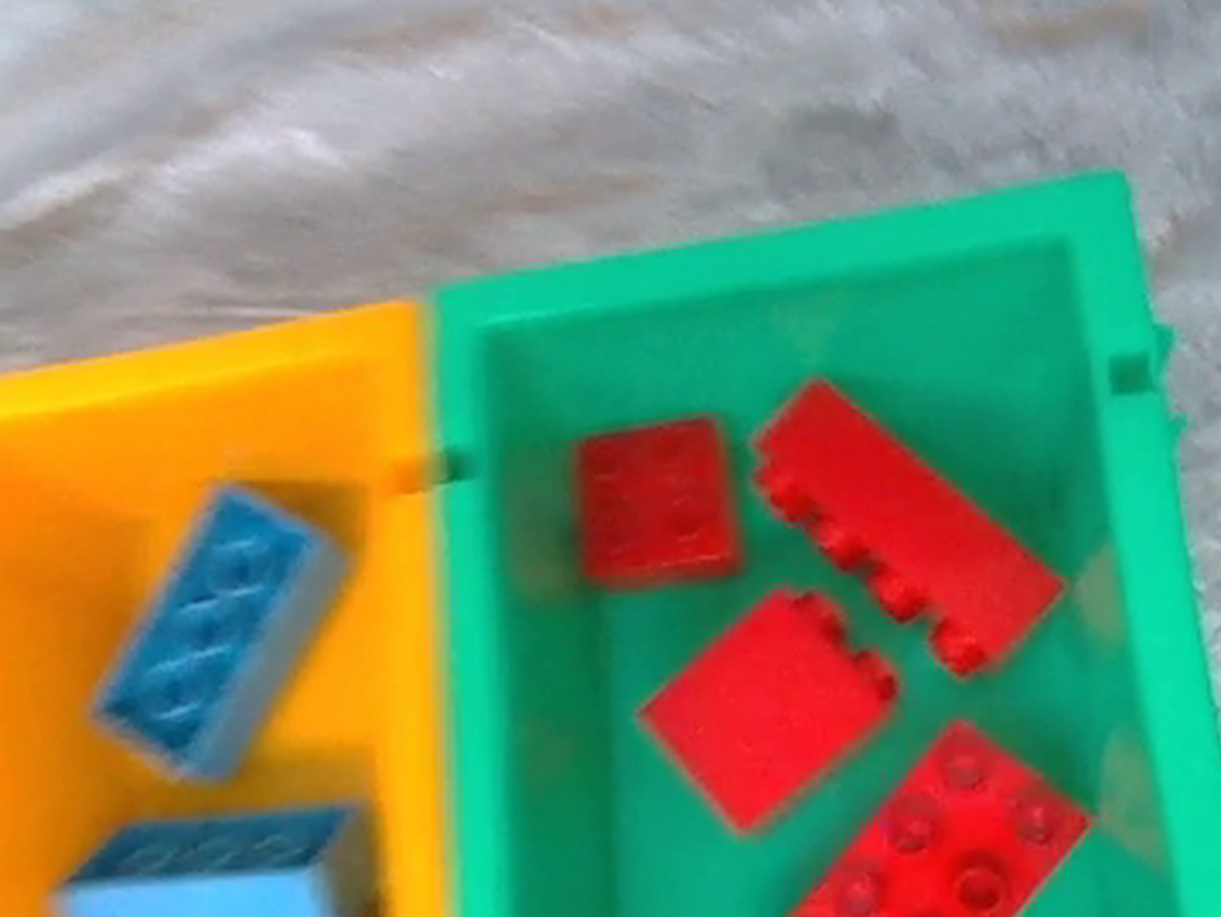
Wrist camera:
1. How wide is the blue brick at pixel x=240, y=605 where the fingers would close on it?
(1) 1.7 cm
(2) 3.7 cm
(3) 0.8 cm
2
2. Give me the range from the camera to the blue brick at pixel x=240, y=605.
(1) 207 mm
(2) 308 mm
2
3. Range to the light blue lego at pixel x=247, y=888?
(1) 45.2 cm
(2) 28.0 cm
2
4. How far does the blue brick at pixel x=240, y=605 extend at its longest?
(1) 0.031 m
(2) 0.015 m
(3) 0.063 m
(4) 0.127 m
3
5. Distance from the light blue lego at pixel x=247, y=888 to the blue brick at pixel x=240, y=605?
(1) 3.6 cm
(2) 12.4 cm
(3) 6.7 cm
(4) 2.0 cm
3
